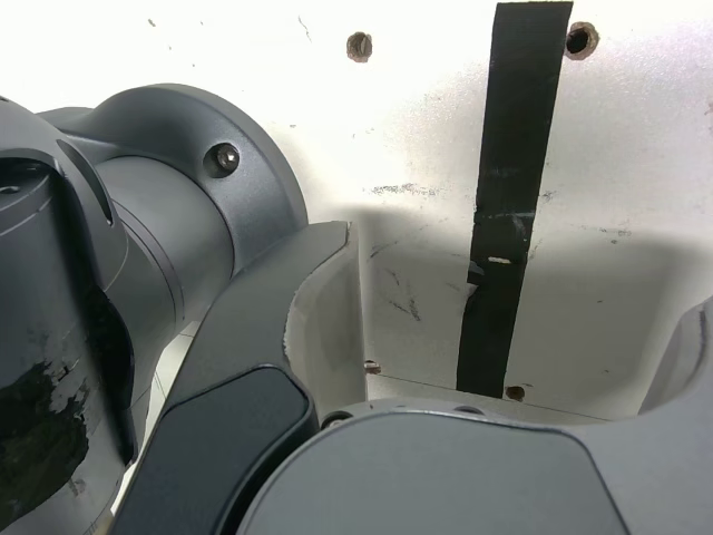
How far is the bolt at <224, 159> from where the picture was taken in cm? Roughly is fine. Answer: Approx. 16 cm
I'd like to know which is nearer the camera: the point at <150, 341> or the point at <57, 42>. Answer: The point at <150, 341>
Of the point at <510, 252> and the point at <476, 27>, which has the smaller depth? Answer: The point at <476, 27>
